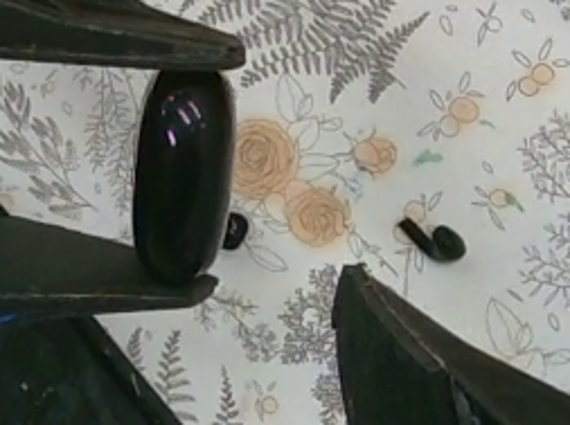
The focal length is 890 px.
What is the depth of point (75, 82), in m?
0.471
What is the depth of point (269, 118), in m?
0.432
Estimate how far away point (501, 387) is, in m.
0.094
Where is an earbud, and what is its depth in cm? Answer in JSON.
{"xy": [440, 246], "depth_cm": 38.6}
